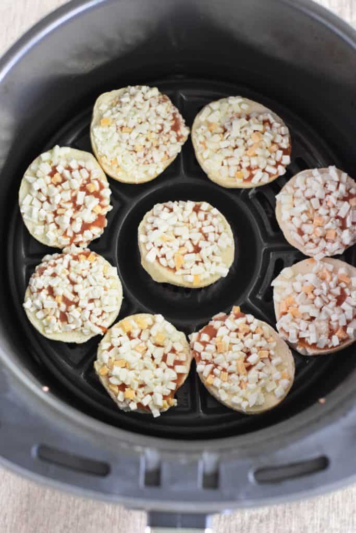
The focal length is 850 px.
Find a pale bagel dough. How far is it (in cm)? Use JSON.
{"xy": [237, 364], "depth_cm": 40.9}
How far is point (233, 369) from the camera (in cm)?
40.8
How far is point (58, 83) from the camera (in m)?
0.42
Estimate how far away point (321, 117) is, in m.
0.44
